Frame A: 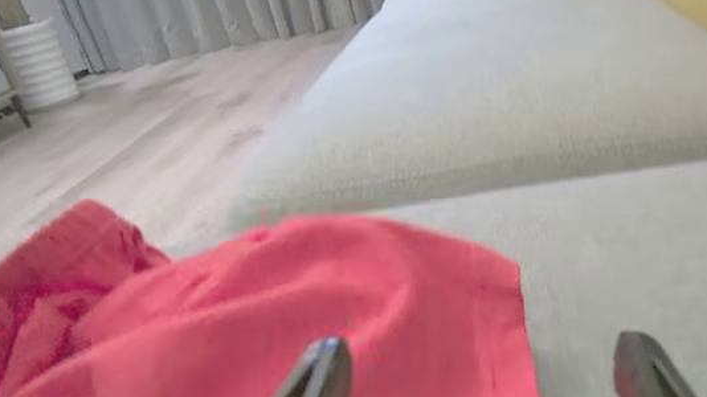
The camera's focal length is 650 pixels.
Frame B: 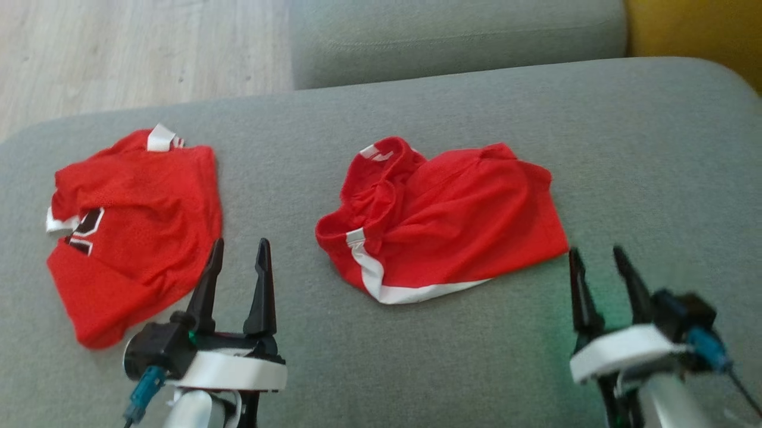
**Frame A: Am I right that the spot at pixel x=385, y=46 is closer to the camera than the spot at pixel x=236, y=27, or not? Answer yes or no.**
yes

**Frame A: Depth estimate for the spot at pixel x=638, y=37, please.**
about 735 mm

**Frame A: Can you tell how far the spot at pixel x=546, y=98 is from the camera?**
about 611 mm

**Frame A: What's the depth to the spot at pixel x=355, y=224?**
about 227 mm

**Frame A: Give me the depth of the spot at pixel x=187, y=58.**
about 3884 mm

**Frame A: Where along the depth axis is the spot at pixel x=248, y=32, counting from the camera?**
about 3898 mm

